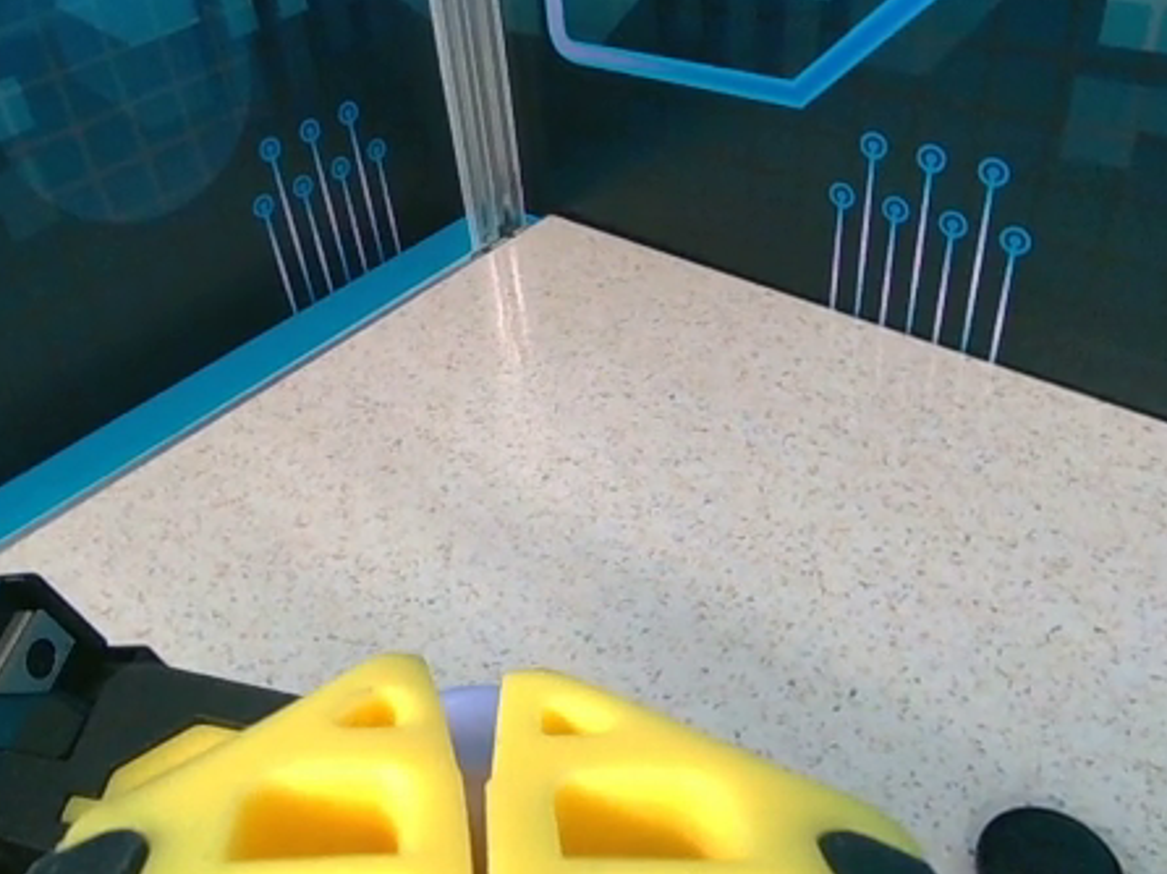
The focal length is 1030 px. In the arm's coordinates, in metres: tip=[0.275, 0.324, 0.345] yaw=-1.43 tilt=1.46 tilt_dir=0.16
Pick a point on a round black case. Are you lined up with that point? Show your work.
Round black case: at (1050, 872)
Going straight down, the gripper lands: below the picture
Offset right in the picture ≈ 0.170 m
Offset up in the picture ≈ 0.149 m
Picture right, in the arm's axes = (cos(yaw), sin(yaw)) = (cos(-1.43), sin(-1.43)) = (0.140, -0.990)
Picture up, in the arm's axes = (-sin(yaw), cos(yaw)) = (0.990, 0.140)
Move = offset right × picture right + offset up × picture up = 0.170 × (0.140, -0.990) + 0.149 × (0.990, 0.140) = (0.171, -0.147) m
New position = tip + move = (0.275, 0.324) + (0.171, -0.147) = (0.446, 0.177) m
Length of the move = √(0.171² + (-0.147)²) = 0.225 m
Lined up (within 0.02 m)? 0.225 ≥ 0.02, so no
